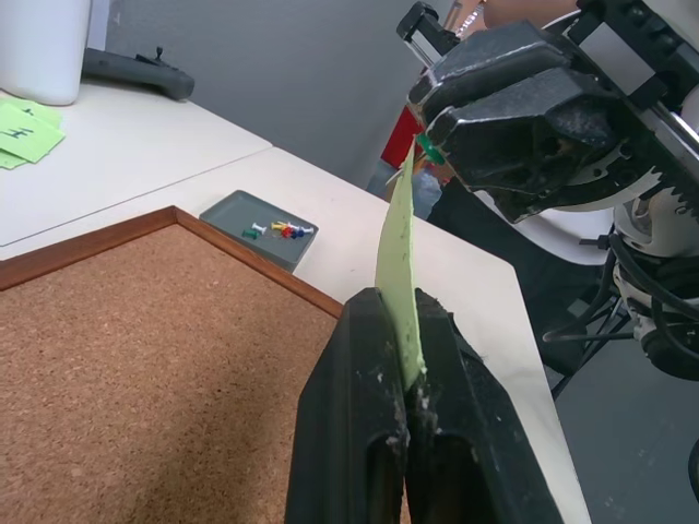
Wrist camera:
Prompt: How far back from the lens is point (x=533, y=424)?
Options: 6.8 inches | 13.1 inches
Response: 13.1 inches

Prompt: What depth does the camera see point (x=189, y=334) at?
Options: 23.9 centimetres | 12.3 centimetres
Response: 23.9 centimetres

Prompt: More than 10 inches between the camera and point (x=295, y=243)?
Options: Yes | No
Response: Yes

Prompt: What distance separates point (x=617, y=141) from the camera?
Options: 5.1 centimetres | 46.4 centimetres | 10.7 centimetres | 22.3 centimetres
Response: 10.7 centimetres

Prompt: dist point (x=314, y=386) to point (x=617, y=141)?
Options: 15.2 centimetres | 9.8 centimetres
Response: 9.8 centimetres

